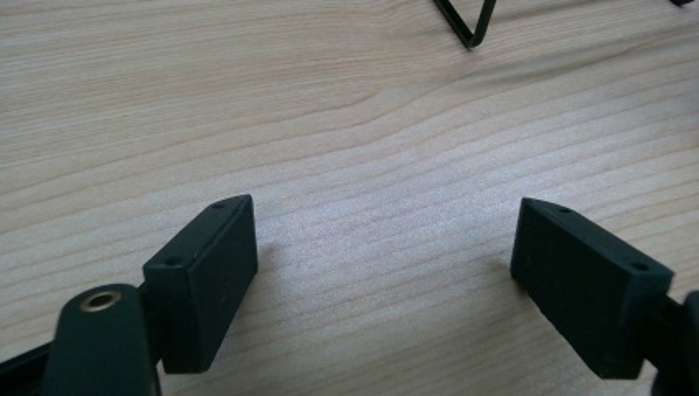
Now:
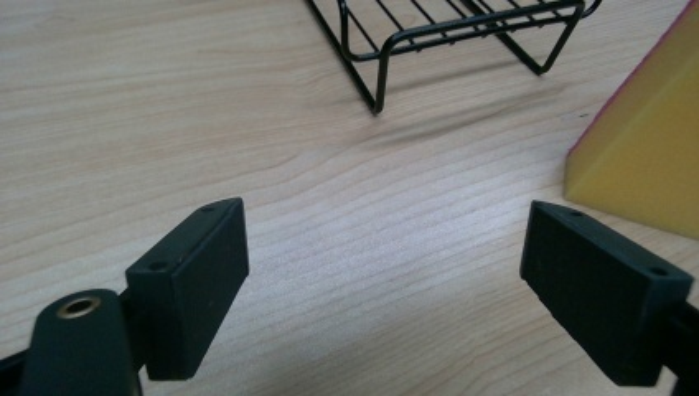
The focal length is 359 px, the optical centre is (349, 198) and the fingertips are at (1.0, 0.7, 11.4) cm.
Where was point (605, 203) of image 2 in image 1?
out of view
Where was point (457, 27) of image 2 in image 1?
out of view
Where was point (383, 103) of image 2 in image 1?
[484, 36]
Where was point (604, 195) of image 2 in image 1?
out of view
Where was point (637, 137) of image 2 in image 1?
out of view
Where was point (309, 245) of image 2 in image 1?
[394, 201]
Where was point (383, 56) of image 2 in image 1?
out of view
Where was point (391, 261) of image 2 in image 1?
[501, 228]
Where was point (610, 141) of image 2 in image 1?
out of view
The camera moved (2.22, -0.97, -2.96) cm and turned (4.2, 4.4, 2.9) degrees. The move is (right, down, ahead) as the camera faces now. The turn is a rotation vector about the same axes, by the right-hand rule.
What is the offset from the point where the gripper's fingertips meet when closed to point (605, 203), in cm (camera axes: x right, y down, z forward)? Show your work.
Same point in image 1: out of view, so can't triangulate
Depth ≈ 15.4 cm
Right of the camera = (x - centre x) * depth / focal length = (605 - 349) * 15.4 / 359 = 11.0 cm
Down from the camera = (y - centre y) * depth / focal length = (203 - 198) * 15.4 / 359 = 0.2 cm
Offset = (right, down, depth) - fingertips = (11.0, 0.2, 15.4) - (1.0, 0.7, 11.4) = (10.0, -0.5, 4.0) cm
Between the fingers? no
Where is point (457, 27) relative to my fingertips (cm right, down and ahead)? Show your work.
Same point in image 1: out of view, so can't triangulate
Depth ≈ 15.3 cm
Right of the camera = (x - centre x) * depth / focal length = (457 - 349) * 15.3 / 359 = 4.6 cm
Down from the camera = (y - centre y) * depth / focal length = (27 - 198) * 15.3 / 359 = -7.3 cm
Offset = (right, down, depth) - fingertips = (4.6, -7.3, 15.3) - (1.0, 0.7, 11.4) = (3.6, -8.0, 3.9) cm
Between the fingers? no
